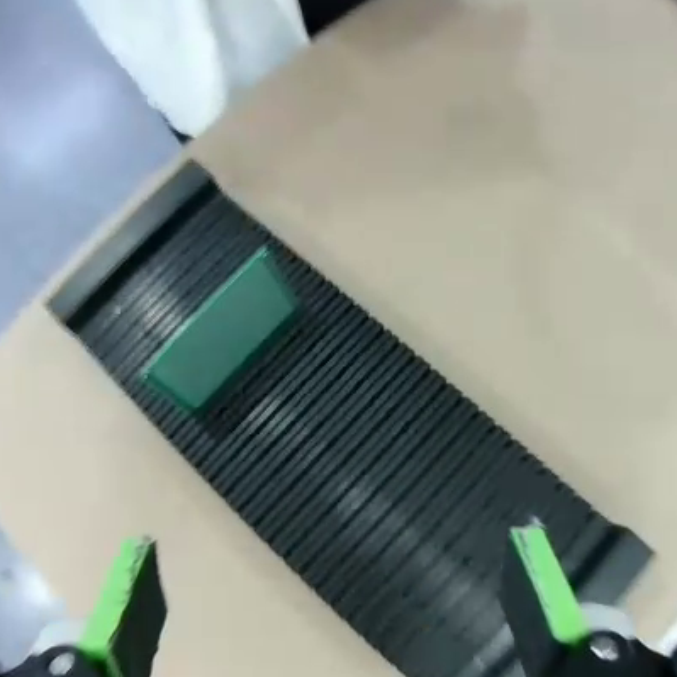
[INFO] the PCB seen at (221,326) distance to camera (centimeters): 42.9
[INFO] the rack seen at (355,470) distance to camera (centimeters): 43.2
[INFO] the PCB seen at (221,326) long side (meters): 0.119
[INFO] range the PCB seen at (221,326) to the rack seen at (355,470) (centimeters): 13.9
